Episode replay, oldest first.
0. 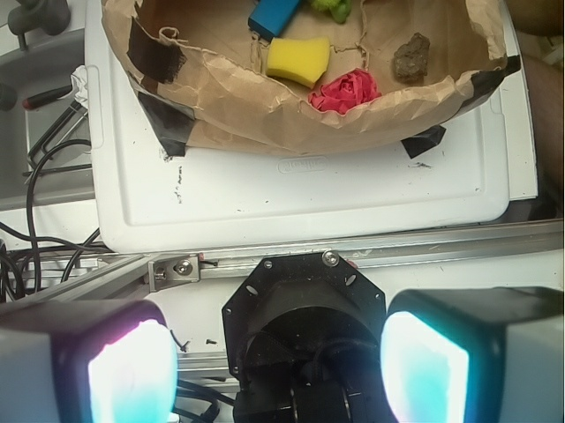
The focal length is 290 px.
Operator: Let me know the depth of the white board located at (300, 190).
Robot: around 0.286 m
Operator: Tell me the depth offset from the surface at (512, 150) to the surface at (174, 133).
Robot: around -0.043 m
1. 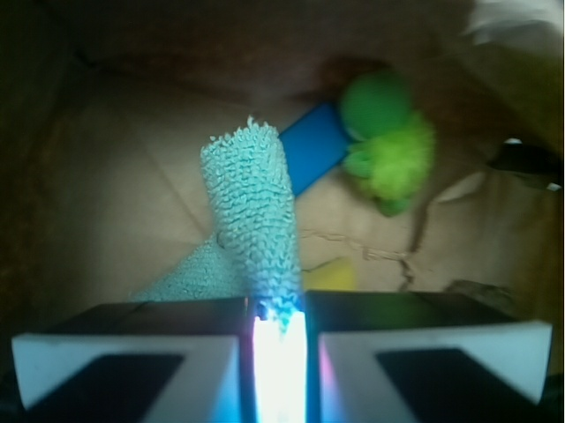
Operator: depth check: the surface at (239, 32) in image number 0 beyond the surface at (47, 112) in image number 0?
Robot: no
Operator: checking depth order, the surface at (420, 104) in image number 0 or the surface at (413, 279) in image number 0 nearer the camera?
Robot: the surface at (420, 104) in image number 0
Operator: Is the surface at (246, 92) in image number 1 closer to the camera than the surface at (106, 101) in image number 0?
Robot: yes
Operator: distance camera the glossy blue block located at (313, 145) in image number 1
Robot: around 0.145 m
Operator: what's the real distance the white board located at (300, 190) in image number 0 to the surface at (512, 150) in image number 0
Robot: around 0.226 m
